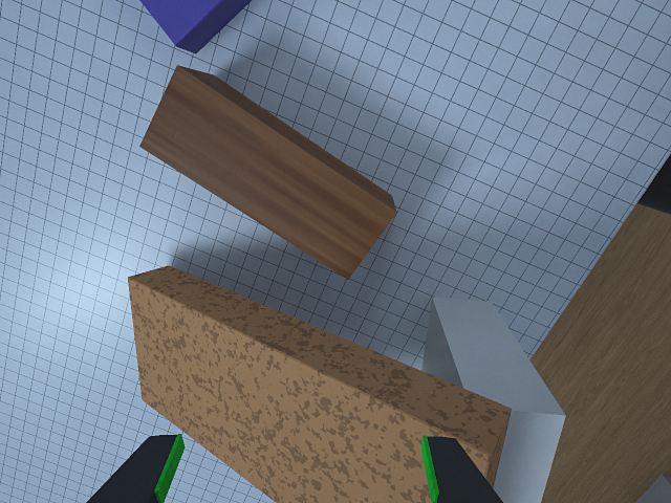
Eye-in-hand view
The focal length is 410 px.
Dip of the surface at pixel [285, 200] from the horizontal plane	0 deg
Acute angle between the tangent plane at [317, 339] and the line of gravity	0 deg
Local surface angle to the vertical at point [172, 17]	90 deg
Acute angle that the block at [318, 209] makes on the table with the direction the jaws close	33 deg
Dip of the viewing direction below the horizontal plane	71 deg
